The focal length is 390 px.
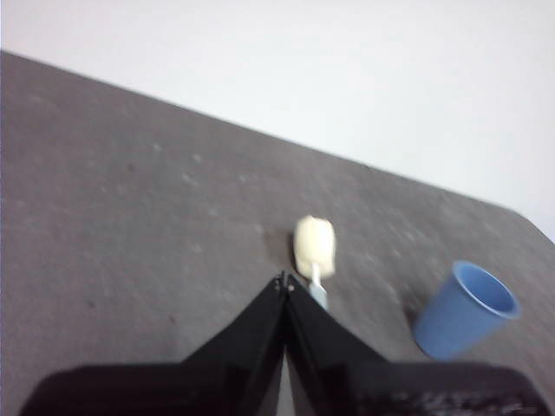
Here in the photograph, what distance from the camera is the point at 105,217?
0.447 m

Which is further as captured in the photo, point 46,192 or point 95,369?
point 46,192

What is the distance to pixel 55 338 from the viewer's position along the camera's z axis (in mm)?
315

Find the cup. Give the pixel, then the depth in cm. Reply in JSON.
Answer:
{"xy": [465, 309], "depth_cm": 44.2}

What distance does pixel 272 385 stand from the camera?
107 mm

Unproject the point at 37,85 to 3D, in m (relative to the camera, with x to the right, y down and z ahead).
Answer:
(-0.385, -0.193, 0.618)

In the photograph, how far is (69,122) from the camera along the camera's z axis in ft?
1.877

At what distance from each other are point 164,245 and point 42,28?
0.479 meters

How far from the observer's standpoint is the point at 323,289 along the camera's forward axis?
50.7cm

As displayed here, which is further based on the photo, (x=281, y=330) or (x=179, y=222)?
(x=179, y=222)

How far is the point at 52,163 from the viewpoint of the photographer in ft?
1.592

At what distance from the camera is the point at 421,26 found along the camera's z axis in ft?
2.508

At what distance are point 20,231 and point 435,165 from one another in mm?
870

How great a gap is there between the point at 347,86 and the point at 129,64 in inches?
16.50

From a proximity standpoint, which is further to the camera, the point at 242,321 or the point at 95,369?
the point at 242,321

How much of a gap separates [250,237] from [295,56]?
406 millimetres

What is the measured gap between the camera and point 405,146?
921 mm

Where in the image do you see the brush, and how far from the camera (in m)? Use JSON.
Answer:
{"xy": [313, 252], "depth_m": 0.490}

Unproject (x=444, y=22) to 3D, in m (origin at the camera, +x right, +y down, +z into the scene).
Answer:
(0.311, -0.361, 0.767)
